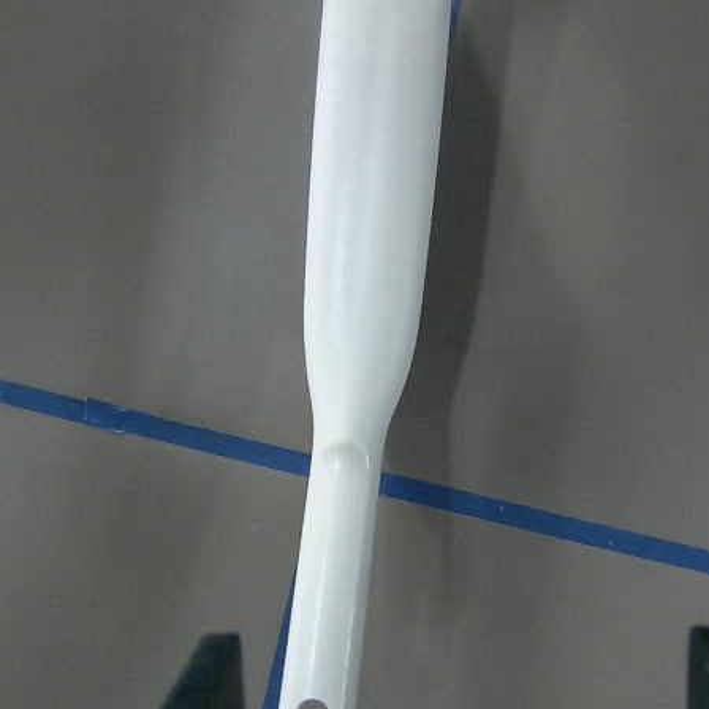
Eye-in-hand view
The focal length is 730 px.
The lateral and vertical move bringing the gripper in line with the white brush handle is 0.8 inches to the left and 5.6 inches up.
